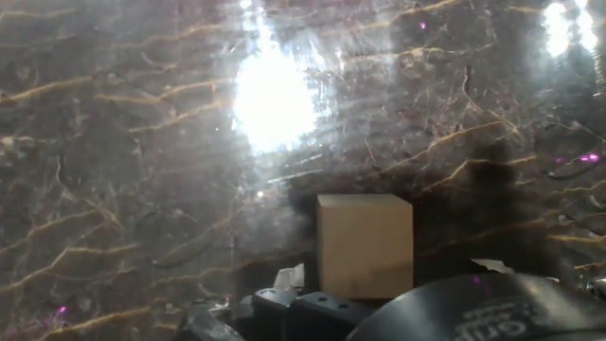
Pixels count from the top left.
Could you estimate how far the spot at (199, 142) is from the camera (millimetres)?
267 millimetres
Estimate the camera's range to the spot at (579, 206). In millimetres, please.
277 millimetres
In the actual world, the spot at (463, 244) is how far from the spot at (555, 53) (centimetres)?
13.3 centimetres
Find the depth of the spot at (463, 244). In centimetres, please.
27.6 centimetres
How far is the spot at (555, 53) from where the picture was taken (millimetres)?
270 millimetres
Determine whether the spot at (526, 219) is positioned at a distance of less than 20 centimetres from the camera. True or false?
False
